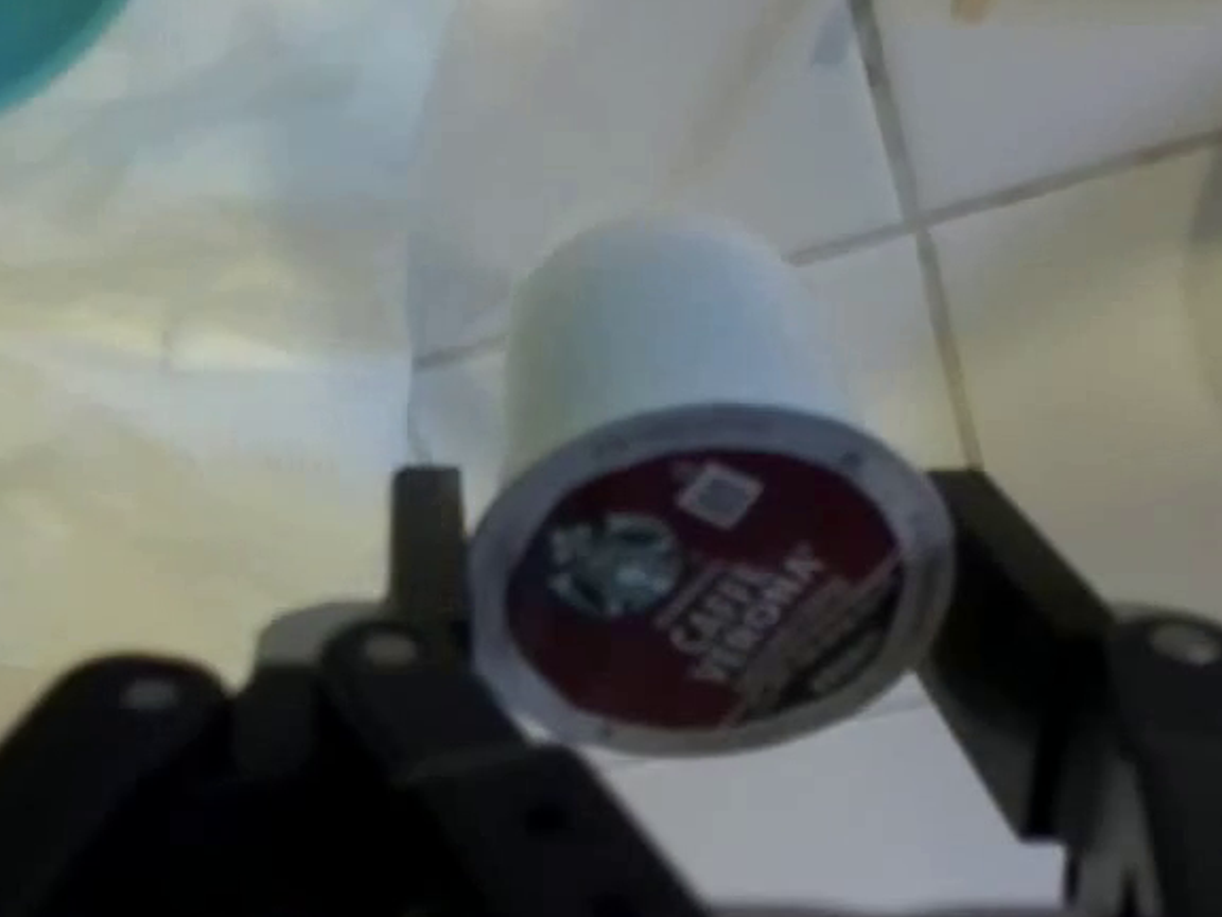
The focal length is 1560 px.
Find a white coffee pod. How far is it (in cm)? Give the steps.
Position in the image: (713, 542)
Edge pixels: (508, 457), (951, 536)
Span in pixels = √((951 - 508)² + (536 - 457)²) = 450 px
Real span ≈ 4.3 cm
Depth = focal length · real span / span in pixels = 1560 · 4.3 / 450 = 14.9 cm
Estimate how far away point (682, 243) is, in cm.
18.0
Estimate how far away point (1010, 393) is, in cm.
27.4
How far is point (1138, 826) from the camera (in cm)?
9.8
